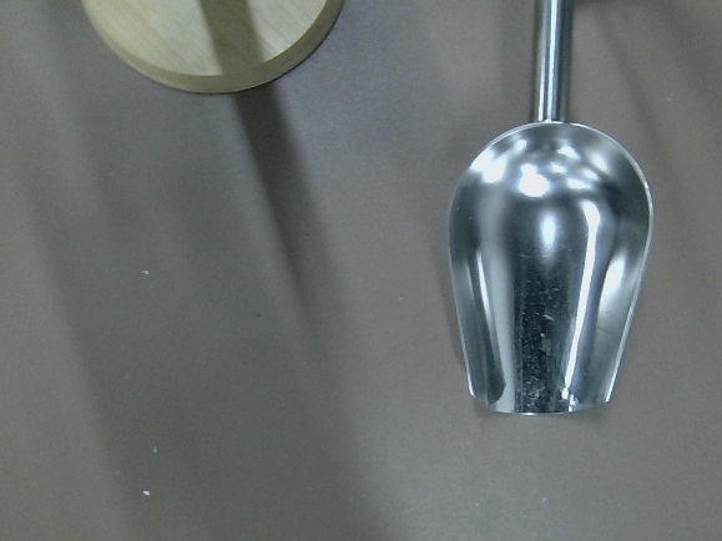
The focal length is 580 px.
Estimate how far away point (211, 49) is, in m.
0.303
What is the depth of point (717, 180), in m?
0.308
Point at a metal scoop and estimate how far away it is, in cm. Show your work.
Position in the image: (550, 217)
Opposite edges: (452, 206), (651, 206)
Size in the image = 651 - 452 = 199 px
Real size ≈ 9.5 cm
Depth = focal length × real size / size in the image = 580 × 9.5 / 199 = 27.7 cm
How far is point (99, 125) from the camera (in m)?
0.312
